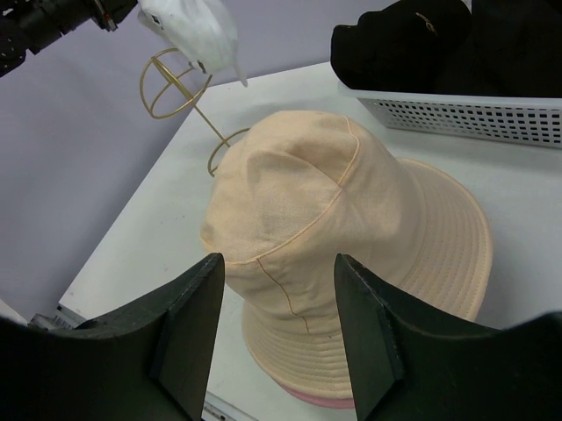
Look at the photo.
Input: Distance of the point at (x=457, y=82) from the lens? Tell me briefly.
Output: Depth: 44.1 centimeters.
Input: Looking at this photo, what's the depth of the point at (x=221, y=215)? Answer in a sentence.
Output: I'd estimate 25.6 centimeters.
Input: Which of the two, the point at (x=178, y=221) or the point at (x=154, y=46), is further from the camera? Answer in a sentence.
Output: That would be the point at (x=154, y=46).
